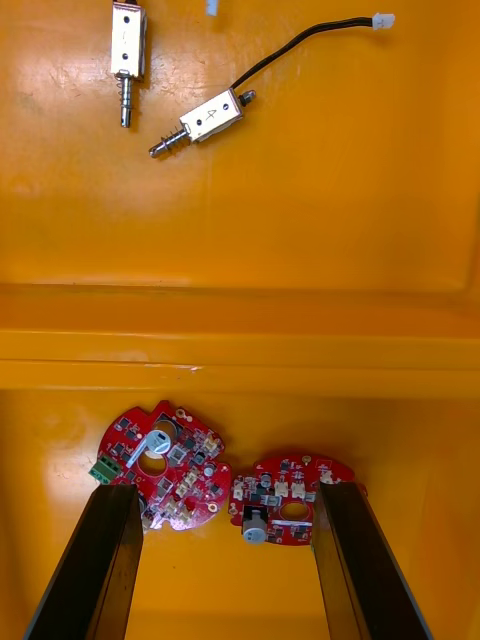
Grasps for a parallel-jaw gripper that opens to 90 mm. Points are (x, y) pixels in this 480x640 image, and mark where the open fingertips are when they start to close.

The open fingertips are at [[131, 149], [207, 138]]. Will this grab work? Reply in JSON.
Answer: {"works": false, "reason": "finger_hits_object"}

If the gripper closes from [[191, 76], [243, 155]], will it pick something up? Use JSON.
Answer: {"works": true}

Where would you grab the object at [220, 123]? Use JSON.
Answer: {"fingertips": [[185, 93], [218, 158]]}

